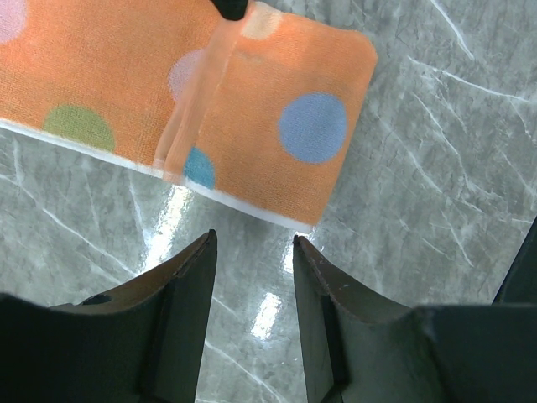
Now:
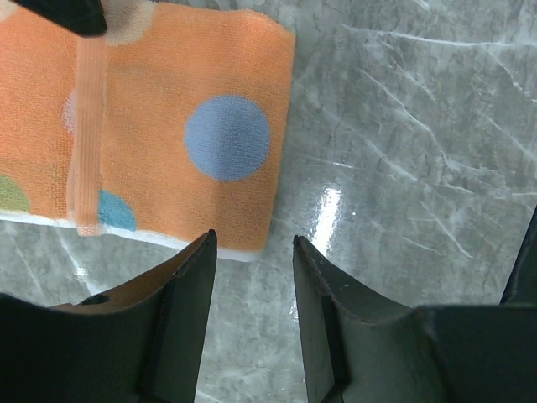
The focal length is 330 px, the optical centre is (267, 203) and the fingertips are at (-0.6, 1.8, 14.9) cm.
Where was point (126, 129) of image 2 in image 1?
[232, 102]
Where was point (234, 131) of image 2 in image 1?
[323, 123]
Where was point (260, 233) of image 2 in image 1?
[321, 211]
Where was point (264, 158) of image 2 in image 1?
[339, 150]
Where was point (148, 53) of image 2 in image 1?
[269, 48]
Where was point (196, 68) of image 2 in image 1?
[305, 68]
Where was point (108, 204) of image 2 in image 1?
[196, 160]
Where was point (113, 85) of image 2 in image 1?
[234, 65]
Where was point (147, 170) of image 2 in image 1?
[238, 139]
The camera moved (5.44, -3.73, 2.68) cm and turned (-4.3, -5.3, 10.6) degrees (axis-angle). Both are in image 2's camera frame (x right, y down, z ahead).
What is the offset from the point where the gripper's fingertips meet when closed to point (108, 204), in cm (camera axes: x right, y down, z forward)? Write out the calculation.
Same point in image 1: (196, 160)
Lens distortion: small
Without the rotation = (196, 160) rotated by (4.3, 5.3, -10.6) degrees = (218, 147)
Shift in x = 218 − 108 = 110 px
Pixels from centre = 218 − 267 = -49 px
Depth = (focal length × move right − pixels from centre × move ahead) / shift = (330 × 5.44 − (-49) × 2.68) / 110 = (1795.2 − (-131.32)) / 110 = 1926.52 / 110 = 17.5 cm
Right of the camera = (x − centre x) × depth / focal length = (108 − 267) × 17.5 / 330 = -8.4 cm
Down from the camera = (y − centre y) × depth / focal length = (204 − 203) × 17.5 / 330 = 0.1 cm
Offset = (right, down, depth) − fingertips = (-8.4, 0.1, 17.5) − (-0.6, 1.8, 14.9) = (-7.8, -1.7, 2.6) cm
Would closing now pinch that exact spot? no
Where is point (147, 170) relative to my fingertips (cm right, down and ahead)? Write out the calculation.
Same point in image 1: (238, 139)
Lens distortion: small
Without the rotation = (238, 139) rotated by (4.3, 5.3, -10.6) degrees = (255, 117)
Shift in x = 255 − 147 = 108 px
Pixels from centre = 255 − 267 = -12 px
Depth = (focal length × move right − pixels from centre × move ahead) / shift = (330 × 5.44 − (-12) × 2.68) / 108 = (1795.2 − (-32.16)) / 108 = 1827.36 / 108 = 16.9 cm
Right of the camera = (x − centre x) × depth / focal length = (147 − 267) × 16.9 / 330 = -6.1 cm
Down from the camera = (y − centre y) × depth / focal length = (170 − 203) × 16.9 / 330 = -1.7 cm
Offset = (right, down, depth) − fingertips = (-6.1, -1.7, 16.9) − (-0.6, 1.8, 14.9) = (-5.5, -3.5, 2.0) cm
Would closing now pinch that exact spot? no
